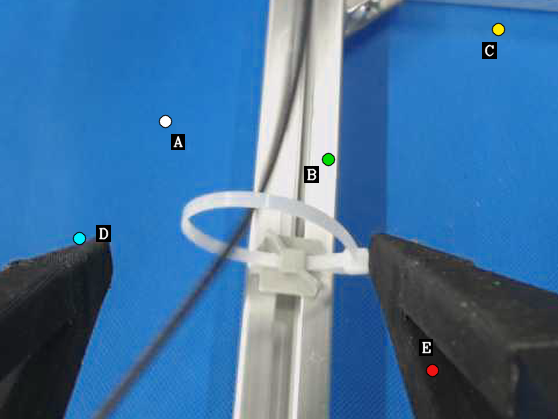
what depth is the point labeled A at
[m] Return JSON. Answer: {"estimate_m": 0.307}
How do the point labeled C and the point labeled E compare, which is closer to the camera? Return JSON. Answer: {"estimate": "point labeled E"}
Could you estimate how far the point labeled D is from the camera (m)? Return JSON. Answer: {"estimate_m": 0.280}
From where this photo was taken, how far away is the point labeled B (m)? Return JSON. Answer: {"estimate_m": 0.276}
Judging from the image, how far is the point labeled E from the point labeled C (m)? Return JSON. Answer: {"estimate_m": 0.244}
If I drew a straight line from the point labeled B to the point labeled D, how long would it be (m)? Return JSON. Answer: {"estimate_m": 0.098}
